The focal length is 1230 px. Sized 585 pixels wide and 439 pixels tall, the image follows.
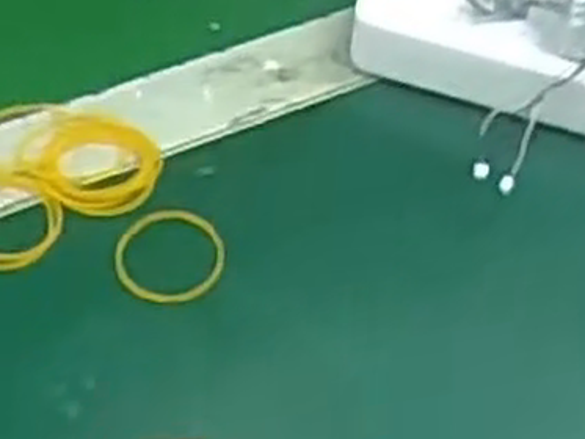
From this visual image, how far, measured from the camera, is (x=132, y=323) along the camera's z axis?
1.371ft

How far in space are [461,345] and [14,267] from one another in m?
0.159

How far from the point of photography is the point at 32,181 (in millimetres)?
452

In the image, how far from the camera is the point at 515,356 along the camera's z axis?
17.41 inches

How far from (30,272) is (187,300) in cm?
5.5

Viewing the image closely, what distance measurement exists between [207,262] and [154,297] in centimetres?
2.3

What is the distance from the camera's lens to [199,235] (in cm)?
44.1

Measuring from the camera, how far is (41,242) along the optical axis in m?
0.434

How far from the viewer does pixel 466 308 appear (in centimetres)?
43.9

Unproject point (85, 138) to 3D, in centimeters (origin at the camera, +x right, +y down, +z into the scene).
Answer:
(-7.7, -3.0, 46.6)

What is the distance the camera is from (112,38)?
1.713 ft

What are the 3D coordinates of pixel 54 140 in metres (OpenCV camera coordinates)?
(-0.089, -0.029, 0.465)

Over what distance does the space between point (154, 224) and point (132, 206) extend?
11mm

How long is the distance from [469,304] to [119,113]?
153mm

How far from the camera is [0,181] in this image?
452mm

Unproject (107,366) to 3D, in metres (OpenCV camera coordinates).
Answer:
(-0.061, 0.049, 0.407)

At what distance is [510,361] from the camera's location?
0.439 meters

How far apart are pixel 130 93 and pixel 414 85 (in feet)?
0.365
